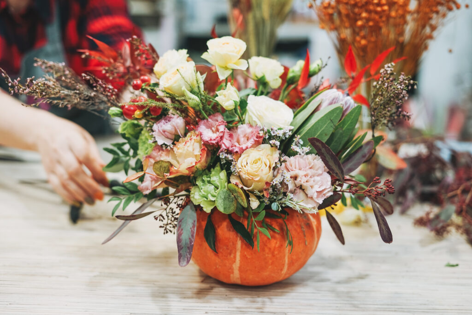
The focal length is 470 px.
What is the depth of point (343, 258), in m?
0.88
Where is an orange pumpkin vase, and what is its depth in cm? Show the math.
Pixel: (249, 257)
Edges: (191, 256), (317, 242)
Size in the image = √((317 − 191)² + (256 − 242)²) = 127 px
Physical size ≈ 19.6 cm
Depth = focal length × physical size ÷ size in the image = 470 × 19.6 ÷ 127 = 72.5 cm
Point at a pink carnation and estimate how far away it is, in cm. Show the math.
Pixel: (307, 179)
Edges: (291, 157), (322, 201)
Size in the image = √((322 − 291)² + (201 − 157)²) = 54 px
Physical size ≈ 7.9 cm
Depth = focal length × physical size ÷ size in the image = 470 × 7.9 ÷ 54 = 68.8 cm
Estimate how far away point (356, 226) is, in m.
1.04
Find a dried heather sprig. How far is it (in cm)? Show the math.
Pixel: (389, 98)
Edges: (373, 132), (393, 63)
Size in the image = √((393 − 373)² + (132 − 63)²) = 72 px
Physical size ≈ 11.1 cm
Depth = focal length × physical size ÷ size in the image = 470 × 11.1 ÷ 72 = 72.5 cm
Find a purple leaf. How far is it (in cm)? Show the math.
Pixel: (185, 234)
Edges: (183, 266), (189, 202)
Size in the image = √((189 − 183)² + (266 − 202)²) = 64 px
Physical size ≈ 9.1 cm
Depth = focal length × physical size ÷ size in the image = 470 × 9.1 ÷ 64 = 66.8 cm
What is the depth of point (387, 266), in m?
0.85
